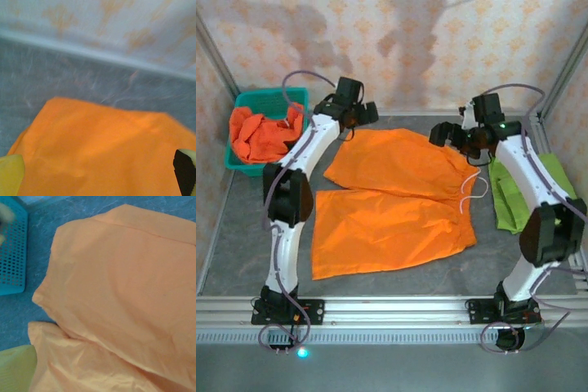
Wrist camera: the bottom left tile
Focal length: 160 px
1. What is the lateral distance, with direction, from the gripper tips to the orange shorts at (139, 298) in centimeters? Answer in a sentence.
Laterally, the orange shorts at (139, 298) lies away from the gripper tips by 4.1 cm right.
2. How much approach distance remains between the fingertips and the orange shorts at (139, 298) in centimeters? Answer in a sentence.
Along the gripper's pointing direction, the orange shorts at (139, 298) lies ahead of the fingertips by 18.9 cm.
